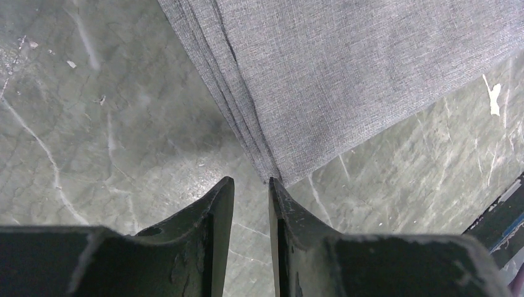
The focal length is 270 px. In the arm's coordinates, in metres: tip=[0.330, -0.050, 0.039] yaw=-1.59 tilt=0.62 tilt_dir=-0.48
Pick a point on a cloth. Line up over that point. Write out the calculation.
Cloth: pixel (321, 69)
Spot straight below the gripper: (238, 161)
Offset right in the picture ≈ 0.053 m
Offset up in the picture ≈ 0.058 m
Picture right, in the arm's axes = (cos(yaw), sin(yaw)) = (cos(-1.59), sin(-1.59)) = (-0.019, -1.000)
Picture up, in the arm's axes = (-sin(yaw), cos(yaw)) = (1.000, -0.019)
Move = offset right × picture right + offset up × picture up = 0.053 × (-0.019, -1.000) + 0.058 × (1.000, -0.019) = (0.057, -0.054) m
Goal = tip + move = (0.330, -0.050) + (0.057, -0.054) = (0.387, -0.104) m
Distance to move = √(0.057² + (-0.054)²) = 0.079 m
Already lined up (within 0.02 m)? 0.079 ≥ 0.02, so no
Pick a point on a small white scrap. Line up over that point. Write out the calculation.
Small white scrap: pixel (494, 93)
Spot straight below the gripper: (238, 161)
Offset right in the picture ≈ 0.233 m
Offset up in the picture ≈ 0.037 m
Picture right, in the arm's axes = (cos(yaw), sin(yaw)) = (cos(-1.59), sin(-1.59)) = (-0.019, -1.000)
Picture up, in the arm's axes = (-sin(yaw), cos(yaw)) = (1.000, -0.019)
Move = offset right × picture right + offset up × picture up = 0.233 × (-0.019, -1.000) + 0.037 × (1.000, -0.019) = (0.033, -0.234) m
Goal = tip + move = (0.330, -0.050) + (0.033, -0.234) = (0.363, -0.284) m
Distance to move = √(0.033² + (-0.234)²) = 0.236 m
Already lined up (within 0.02 m)? 0.236 ≥ 0.02, so no
